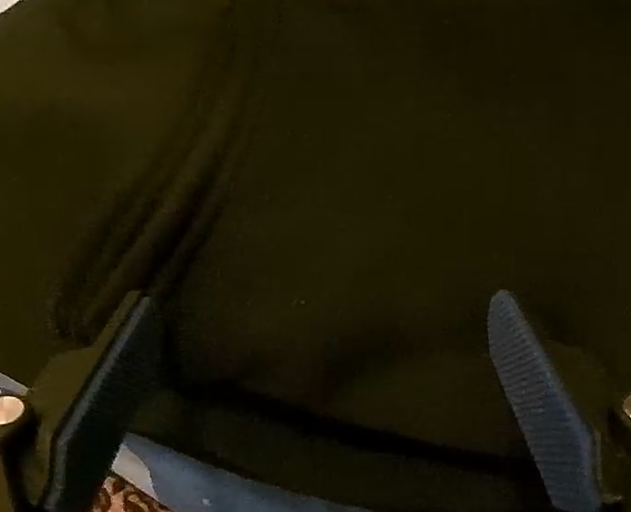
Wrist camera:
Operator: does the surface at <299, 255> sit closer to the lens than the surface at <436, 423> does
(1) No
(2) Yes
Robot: 1
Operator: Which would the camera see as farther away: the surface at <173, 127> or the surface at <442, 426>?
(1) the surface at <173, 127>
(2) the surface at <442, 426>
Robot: 1
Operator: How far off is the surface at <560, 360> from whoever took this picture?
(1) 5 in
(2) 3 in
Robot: 2
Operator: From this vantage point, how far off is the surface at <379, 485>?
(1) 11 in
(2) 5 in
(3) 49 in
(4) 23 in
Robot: 2
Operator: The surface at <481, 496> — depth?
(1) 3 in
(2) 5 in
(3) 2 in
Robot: 2
